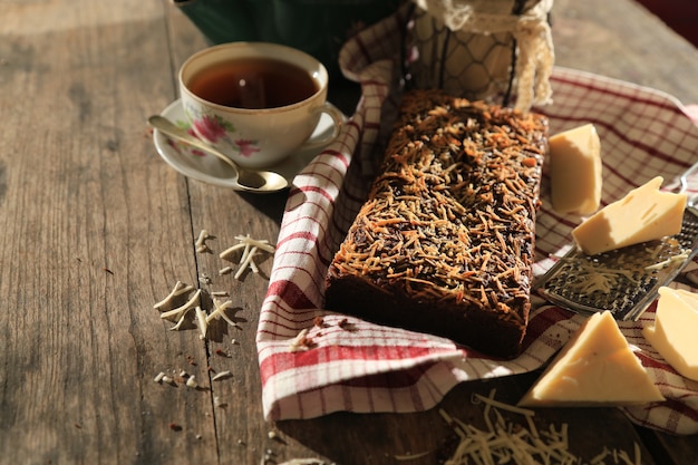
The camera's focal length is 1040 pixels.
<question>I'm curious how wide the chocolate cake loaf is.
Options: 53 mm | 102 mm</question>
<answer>102 mm</answer>
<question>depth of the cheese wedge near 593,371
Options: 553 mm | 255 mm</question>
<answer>553 mm</answer>
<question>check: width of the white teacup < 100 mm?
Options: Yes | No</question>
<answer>Yes</answer>
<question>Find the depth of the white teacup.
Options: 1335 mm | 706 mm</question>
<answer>706 mm</answer>
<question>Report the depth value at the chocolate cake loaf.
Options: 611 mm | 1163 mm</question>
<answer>611 mm</answer>
